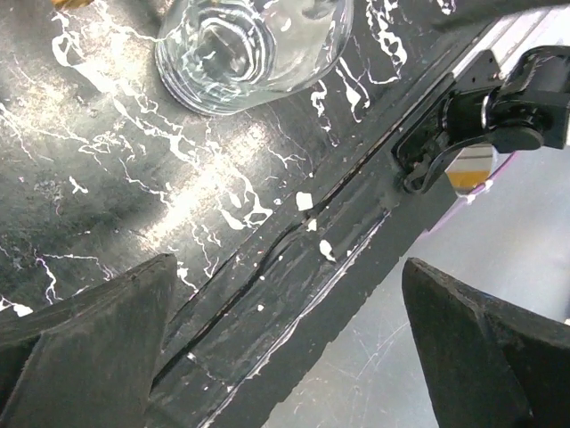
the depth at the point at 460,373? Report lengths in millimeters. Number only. 96
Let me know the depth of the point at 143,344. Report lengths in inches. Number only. 4.7
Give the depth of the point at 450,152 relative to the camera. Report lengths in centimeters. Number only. 44.7
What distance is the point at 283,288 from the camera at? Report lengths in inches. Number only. 15.4
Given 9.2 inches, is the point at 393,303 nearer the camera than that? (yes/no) no
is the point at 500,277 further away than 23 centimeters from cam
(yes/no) yes
